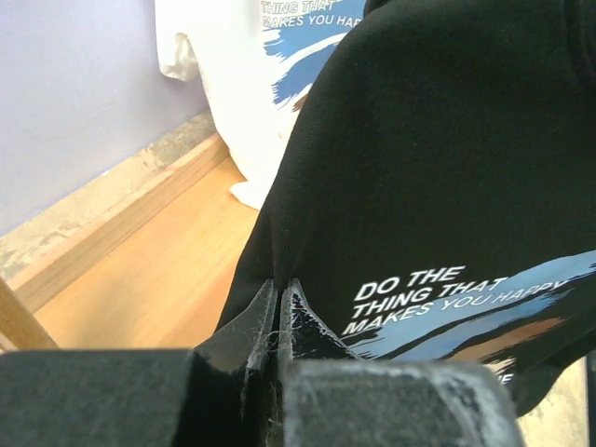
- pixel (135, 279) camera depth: 42.2 centimetres.
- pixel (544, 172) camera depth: 15.0 centimetres.
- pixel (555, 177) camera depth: 15.3 centimetres.
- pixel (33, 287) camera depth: 36.0 centimetres.
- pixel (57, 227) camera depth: 45.6 centimetres.
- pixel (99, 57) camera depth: 44.7 centimetres.
